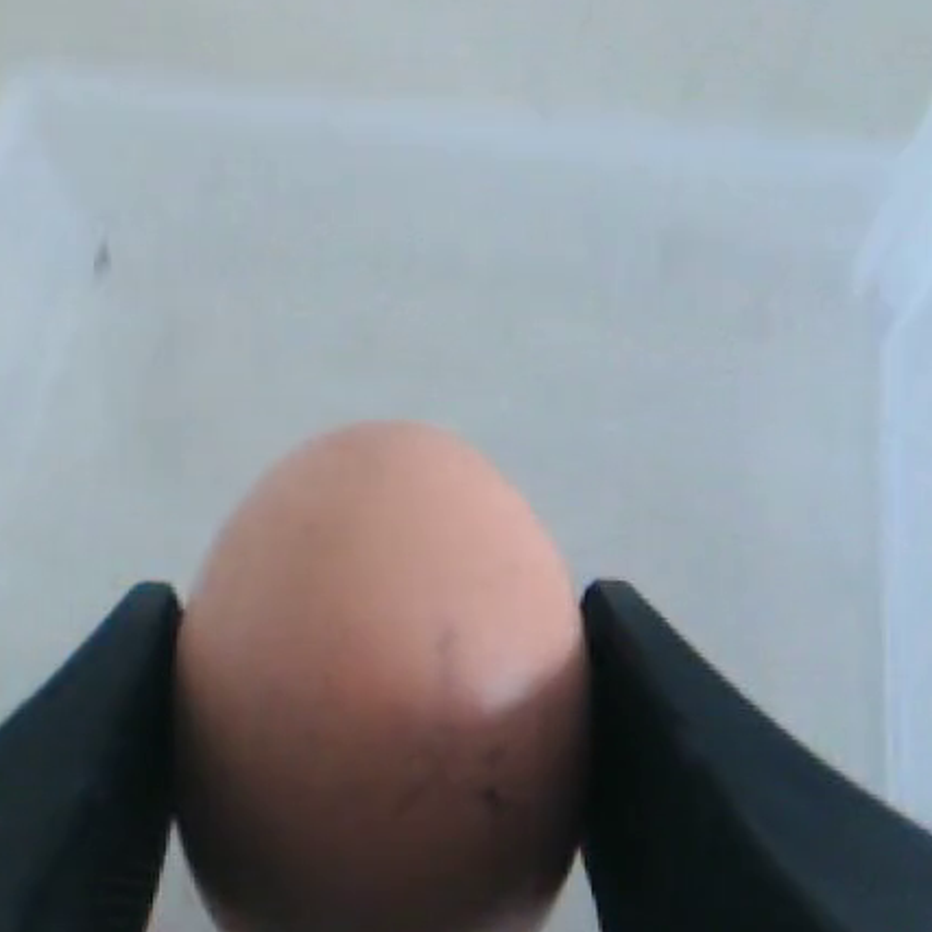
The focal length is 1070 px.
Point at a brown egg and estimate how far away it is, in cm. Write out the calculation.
Pixel: (383, 686)
Edges: (177, 683), (586, 683)
Size in pixels = 586 − 177 = 409 px
Real size ≈ 3.8 cm
Depth = focal length × real size ÷ size in pixels = 1070 × 3.8 ÷ 409 = 9.9 cm
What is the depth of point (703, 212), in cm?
33.5
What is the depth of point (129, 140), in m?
0.364
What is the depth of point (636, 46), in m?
0.371
